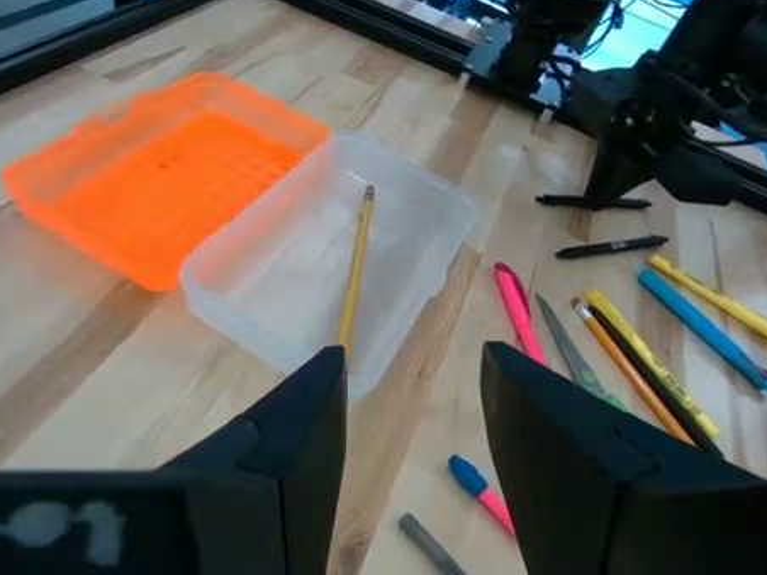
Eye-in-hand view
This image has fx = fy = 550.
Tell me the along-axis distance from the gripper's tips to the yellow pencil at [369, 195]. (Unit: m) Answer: 0.355 metres
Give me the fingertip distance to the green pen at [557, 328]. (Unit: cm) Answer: 33.2 centimetres
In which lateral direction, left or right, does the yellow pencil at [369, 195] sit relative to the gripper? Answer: Left
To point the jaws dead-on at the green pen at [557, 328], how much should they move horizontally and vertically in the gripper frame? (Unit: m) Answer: Right 0.130 metres and down 0.123 metres
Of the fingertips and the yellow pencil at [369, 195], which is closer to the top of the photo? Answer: The yellow pencil at [369, 195]
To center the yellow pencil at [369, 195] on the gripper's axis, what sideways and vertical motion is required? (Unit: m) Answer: Left 0.013 metres and down 0.038 metres
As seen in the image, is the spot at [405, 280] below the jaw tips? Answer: No
